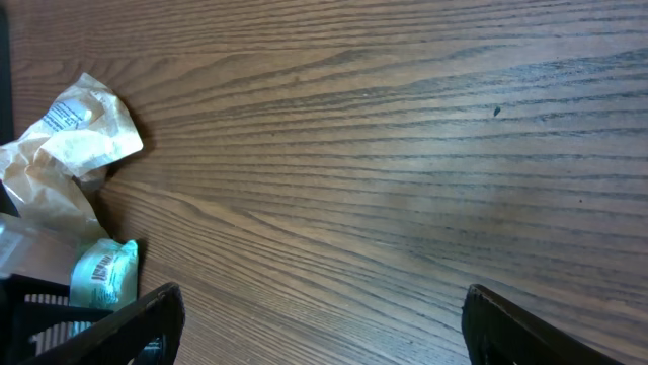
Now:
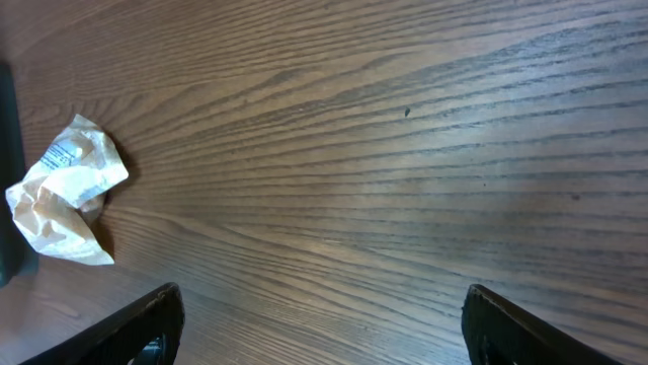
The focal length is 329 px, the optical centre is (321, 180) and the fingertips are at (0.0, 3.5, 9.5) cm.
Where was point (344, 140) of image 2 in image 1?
[415, 135]
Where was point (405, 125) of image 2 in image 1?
[492, 125]
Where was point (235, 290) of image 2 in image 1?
[256, 285]
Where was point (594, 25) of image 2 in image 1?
out of view
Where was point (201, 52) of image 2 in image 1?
[249, 18]
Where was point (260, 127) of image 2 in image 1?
[312, 109]
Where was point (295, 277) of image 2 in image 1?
[332, 278]
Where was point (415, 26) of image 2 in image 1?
[521, 16]
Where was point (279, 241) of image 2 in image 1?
[318, 238]
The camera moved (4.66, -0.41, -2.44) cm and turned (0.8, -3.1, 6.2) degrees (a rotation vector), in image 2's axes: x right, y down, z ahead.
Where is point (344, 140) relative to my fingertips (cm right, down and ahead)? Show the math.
In image 1: (415, 135)
Lens distortion: small
Without the rotation = (415, 135) rotated by (-0.8, 3.1, -6.2) degrees = (429, 128)
Disparity in x = 429 - 344 = 85 px
Pixels from centre = 429 - 321 = 108 px
Depth = (focal length * move right - pixels from centre * move ahead) / disparity = (329 * 4.66 - 108 * (-2.44)) / 85 = (1533.14 - (-263.52)) / 85 = 1796.66 / 85 = 21.1 cm
Right of the camera = (x - centre x) * depth / focal length = (344 - 321) * 21.1 / 329 = 1.5 cm
Down from the camera = (y - centre y) * depth / focal length = (140 - 180) * 21.1 / 329 = -2.6 cm
Offset = (right, down, depth) - fingertips = (1.5, -2.6, 21.1) - (0.0, 3.5, 9.5) = (1.5, -6.1, 11.6) cm
Is that point where the fingertips would close? no
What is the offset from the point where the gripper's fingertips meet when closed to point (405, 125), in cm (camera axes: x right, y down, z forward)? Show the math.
In image 1: (492, 125)
Lens distortion: small
Without the rotation = (492, 125) rotated by (-0.8, 3.1, -6.2) degrees = (508, 109)
Disparity in x = 508 - 405 = 103 px
Pixels from centre = 508 - 321 = 187 px
Depth = (focal length * move right - pixels from centre * move ahead) / disparity = (329 * 4.66 - 187 * (-2.44)) / 103 = (1533.14 - (-456.28)) / 103 = 1989.42 / 103 = 19.3 cm
Right of the camera = (x - centre x) * depth / focal length = (405 - 321) * 19.3 / 329 = 4.9 cm
Down from the camera = (y - centre y) * depth / focal length = (125 - 180) * 19.3 / 329 = -3.2 cm
Offset = (right, down, depth) - fingertips = (4.9, -3.2, 19.3) - (0.0, 3.5, 9.5) = (4.9, -6.7, 9.8) cm
Is that point where the fingertips would close? no
